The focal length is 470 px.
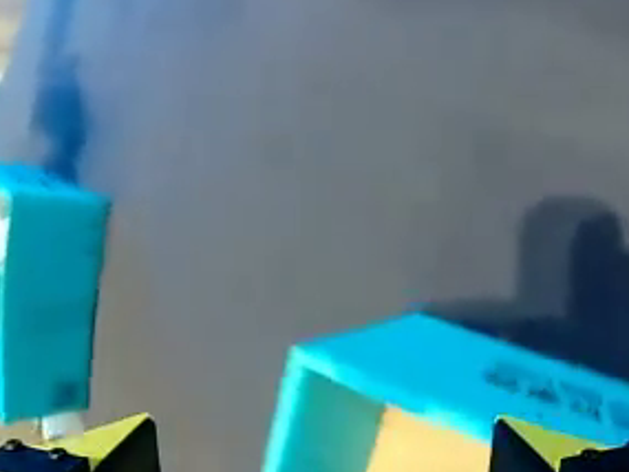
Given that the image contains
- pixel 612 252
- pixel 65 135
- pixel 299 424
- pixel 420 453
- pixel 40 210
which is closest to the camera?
pixel 299 424

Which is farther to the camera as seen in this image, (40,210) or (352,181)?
(40,210)

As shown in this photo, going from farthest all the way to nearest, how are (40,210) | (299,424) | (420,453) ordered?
(40,210), (420,453), (299,424)

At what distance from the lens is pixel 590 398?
0.211 meters

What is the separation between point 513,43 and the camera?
29.5 centimetres

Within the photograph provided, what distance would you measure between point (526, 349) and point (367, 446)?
137 mm

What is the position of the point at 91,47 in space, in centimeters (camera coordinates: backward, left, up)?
(-62.2, 34.6, 29.3)

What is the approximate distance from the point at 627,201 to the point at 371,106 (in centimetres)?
20.5

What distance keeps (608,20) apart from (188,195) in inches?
16.18

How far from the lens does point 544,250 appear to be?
282 millimetres

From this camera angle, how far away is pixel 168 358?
47.9cm

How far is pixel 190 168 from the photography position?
468 mm

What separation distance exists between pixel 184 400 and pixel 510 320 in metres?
0.343

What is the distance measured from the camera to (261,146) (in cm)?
41.7

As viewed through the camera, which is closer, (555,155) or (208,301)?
(555,155)

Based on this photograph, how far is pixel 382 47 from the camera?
353 millimetres

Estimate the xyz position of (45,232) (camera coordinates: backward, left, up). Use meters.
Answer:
(-0.484, 0.316, 0.005)

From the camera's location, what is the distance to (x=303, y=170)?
15.35 inches

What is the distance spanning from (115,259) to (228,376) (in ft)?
0.735

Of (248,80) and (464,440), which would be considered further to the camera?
(248,80)

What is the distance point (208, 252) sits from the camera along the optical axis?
0.448 meters

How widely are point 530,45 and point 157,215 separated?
40.2 cm

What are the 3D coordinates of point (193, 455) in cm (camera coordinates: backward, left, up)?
(-45.7, 13.4, -23.8)
